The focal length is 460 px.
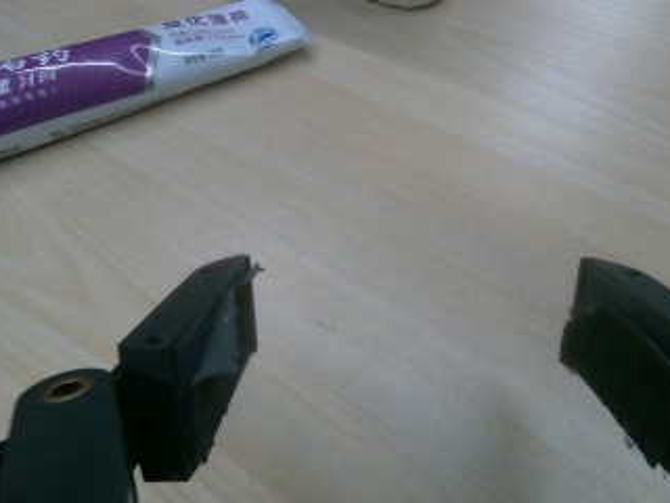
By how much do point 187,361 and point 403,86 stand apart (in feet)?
0.513

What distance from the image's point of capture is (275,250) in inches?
6.04

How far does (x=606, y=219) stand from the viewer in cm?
14.6

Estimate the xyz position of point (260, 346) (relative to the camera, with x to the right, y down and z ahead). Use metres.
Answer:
(-0.021, 0.028, 0.136)

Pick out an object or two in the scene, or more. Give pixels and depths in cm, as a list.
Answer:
- tube (84,80): 17.8 cm

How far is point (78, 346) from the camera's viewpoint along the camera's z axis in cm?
14.2

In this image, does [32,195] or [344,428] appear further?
[32,195]

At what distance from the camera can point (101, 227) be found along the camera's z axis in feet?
0.544

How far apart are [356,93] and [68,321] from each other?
135 mm

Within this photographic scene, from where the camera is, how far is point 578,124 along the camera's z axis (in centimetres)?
16.9

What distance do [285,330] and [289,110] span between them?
0.096m

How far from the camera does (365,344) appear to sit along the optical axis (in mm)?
133

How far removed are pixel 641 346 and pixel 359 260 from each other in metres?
0.090

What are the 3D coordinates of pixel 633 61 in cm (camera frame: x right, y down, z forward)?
(12.8, -8.2, 18.5)

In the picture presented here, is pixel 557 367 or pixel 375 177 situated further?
pixel 375 177

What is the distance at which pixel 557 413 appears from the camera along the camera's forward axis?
4.59 inches

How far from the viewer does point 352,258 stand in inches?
5.85

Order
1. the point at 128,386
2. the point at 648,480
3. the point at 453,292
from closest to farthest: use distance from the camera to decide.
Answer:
the point at 128,386 → the point at 648,480 → the point at 453,292
